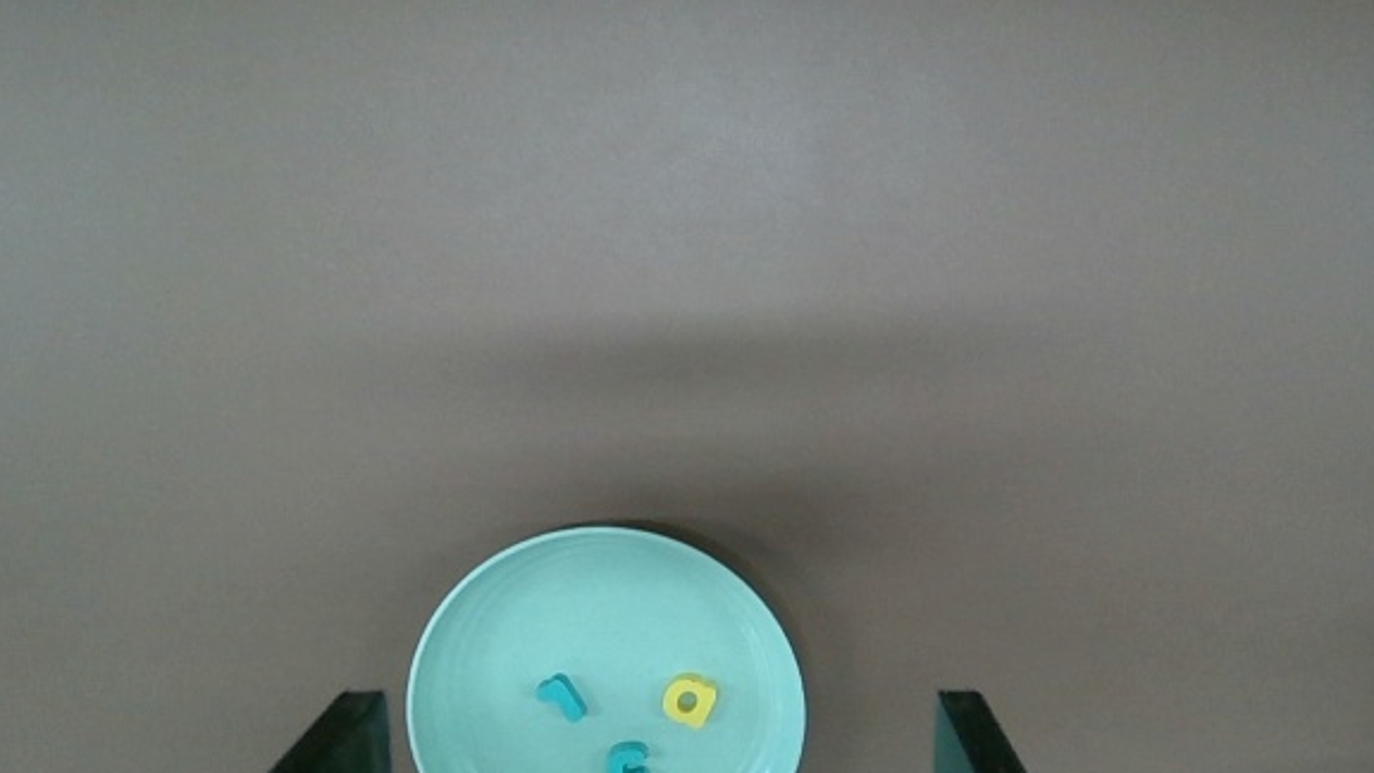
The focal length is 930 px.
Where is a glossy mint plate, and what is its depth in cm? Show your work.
Position in the image: (607, 697)
Edges: (409, 712), (802, 712)
Apparent size = 802 − 409 = 393 px
Actual size ≈ 19.6 cm
Depth = focal length × actual size / apparent size = 930 × 19.6 / 393 = 46.4 cm
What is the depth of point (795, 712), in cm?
45.7
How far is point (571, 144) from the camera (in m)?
0.444
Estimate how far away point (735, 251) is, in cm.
45.1
